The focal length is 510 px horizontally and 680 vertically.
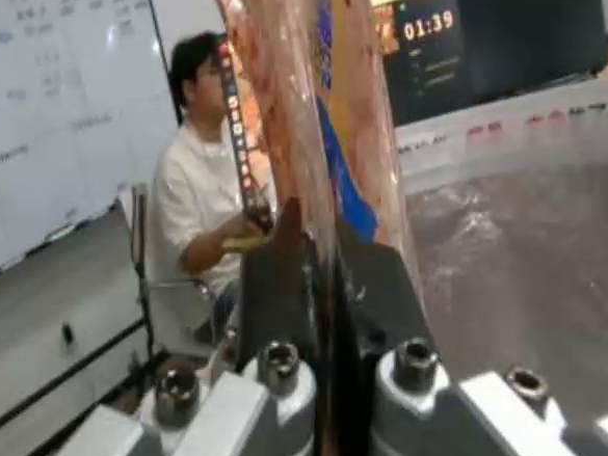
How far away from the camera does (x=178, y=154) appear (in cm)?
193.3

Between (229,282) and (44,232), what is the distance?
1.208 metres

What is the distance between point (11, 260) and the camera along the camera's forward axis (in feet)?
7.596

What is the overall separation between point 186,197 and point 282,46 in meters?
1.800

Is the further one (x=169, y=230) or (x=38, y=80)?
(x=38, y=80)

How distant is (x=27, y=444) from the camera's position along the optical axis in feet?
8.260

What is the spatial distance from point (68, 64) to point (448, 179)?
2.723m

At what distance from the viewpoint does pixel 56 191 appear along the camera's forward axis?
2.514m

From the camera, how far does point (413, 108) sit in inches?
51.17

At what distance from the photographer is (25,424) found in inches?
98.94

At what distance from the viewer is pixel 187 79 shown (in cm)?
197.9

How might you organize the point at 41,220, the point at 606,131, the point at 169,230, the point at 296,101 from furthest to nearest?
the point at 41,220 > the point at 169,230 > the point at 606,131 > the point at 296,101

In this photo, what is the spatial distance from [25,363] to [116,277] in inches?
24.03

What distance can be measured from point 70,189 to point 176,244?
1.073 m

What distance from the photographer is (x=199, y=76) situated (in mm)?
1951

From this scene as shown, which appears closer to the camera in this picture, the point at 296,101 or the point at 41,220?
the point at 296,101

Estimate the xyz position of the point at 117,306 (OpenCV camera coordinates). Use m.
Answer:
(-1.107, 0.351, 2.915)

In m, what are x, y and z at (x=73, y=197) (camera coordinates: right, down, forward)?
(-1.218, -0.120, 2.574)

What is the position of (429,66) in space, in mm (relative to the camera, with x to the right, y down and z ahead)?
(315, -306, 1310)

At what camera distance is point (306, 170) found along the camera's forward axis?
131 millimetres

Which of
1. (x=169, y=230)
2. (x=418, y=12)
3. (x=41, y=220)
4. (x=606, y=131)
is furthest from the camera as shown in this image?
(x=41, y=220)

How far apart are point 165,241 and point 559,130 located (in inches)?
67.84

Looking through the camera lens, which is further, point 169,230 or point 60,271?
point 60,271
